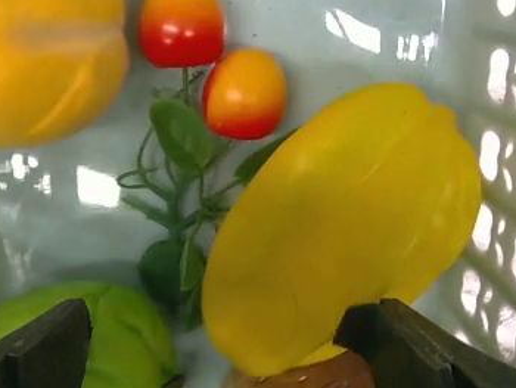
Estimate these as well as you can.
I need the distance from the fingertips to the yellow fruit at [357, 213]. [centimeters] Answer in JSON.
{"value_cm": 4}
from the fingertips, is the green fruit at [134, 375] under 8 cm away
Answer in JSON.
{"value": true}
